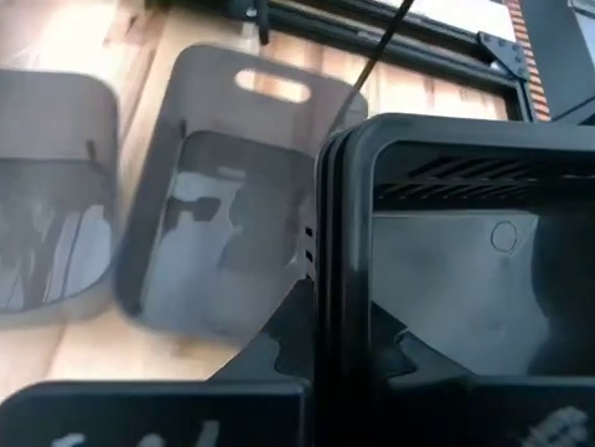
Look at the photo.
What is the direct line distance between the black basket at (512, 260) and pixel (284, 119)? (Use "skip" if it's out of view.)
26.3cm
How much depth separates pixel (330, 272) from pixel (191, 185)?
25.0cm
